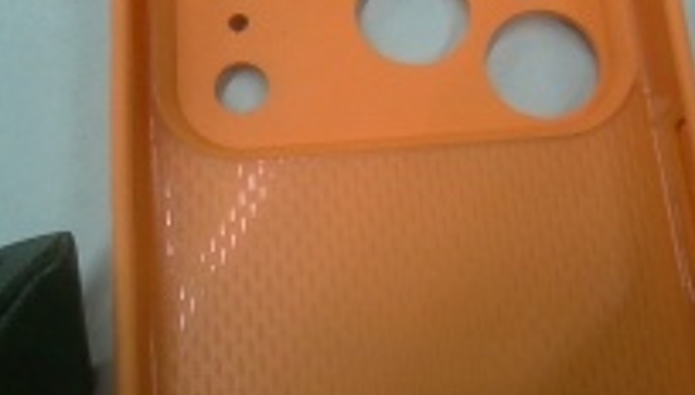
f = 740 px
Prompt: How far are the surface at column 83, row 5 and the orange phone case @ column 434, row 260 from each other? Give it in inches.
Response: 2.6 inches

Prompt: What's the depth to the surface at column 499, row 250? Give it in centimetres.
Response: 10.1 centimetres

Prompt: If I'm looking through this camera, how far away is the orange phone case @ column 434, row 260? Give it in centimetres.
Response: 10.1 centimetres

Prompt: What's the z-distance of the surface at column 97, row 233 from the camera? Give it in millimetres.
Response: 103 millimetres

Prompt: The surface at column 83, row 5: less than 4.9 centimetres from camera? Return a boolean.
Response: false

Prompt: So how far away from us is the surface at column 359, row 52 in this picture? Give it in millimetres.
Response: 109 millimetres

